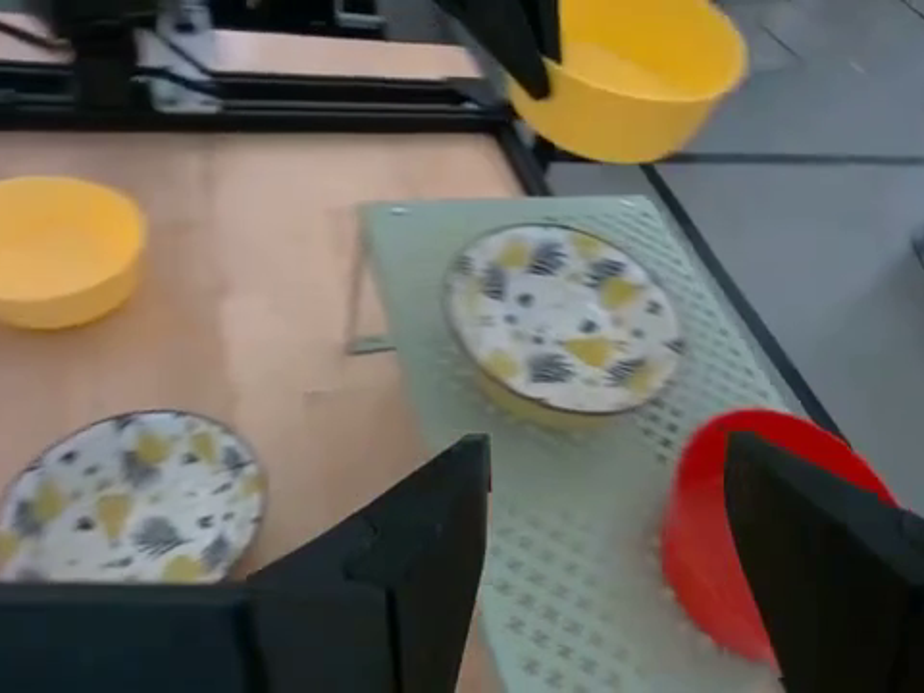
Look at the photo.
**Question:** Must the end effector translate rightward to align with the patterned bowl at [135, 503]? (yes/no)
**Answer:** No

**Question:** How distant is the red mini bowl at [703, 574] from the gripper fingertips? (in centimetres) Just the number.
**Answer:** 17.3

**Question:** Tell me the distance from the camera to the patterned bowl at [135, 503]. (in centimetres) Just the number.
**Answer:** 36.3

**Question:** Please report the up or down distance, in the wrist camera image, between the gripper's pointing line and the patterned bowl at [135, 503]. (in centimetres)
**Answer:** down 15.6

